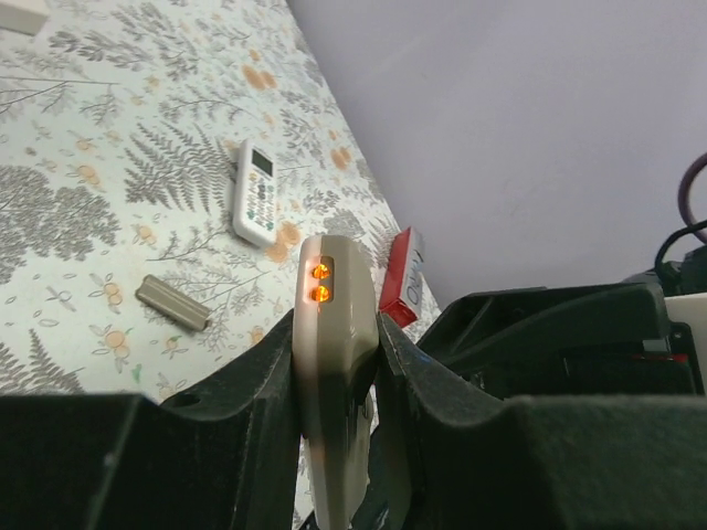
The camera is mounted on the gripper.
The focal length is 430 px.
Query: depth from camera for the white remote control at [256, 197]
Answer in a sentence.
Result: In camera coordinates, the white remote control at [256, 197] has a depth of 0.446 m.
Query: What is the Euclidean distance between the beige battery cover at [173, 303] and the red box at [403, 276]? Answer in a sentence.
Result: The segment joining the beige battery cover at [173, 303] and the red box at [403, 276] has a length of 0.359 m.
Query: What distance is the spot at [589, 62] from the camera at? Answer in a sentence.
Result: The distance between the lens and the spot at [589, 62] is 0.657 m.
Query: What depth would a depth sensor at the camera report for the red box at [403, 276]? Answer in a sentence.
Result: The red box at [403, 276] lies at roughly 0.620 m from the camera.
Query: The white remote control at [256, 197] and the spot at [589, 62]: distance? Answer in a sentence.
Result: A straight line from the white remote control at [256, 197] to the spot at [589, 62] would be 0.566 m long.
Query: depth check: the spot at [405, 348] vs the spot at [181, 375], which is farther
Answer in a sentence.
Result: Of the spot at [405, 348] and the spot at [181, 375], the camera is farther from the spot at [181, 375].
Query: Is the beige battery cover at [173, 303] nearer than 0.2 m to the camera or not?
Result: nope
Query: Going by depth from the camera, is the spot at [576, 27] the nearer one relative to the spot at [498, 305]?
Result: nope
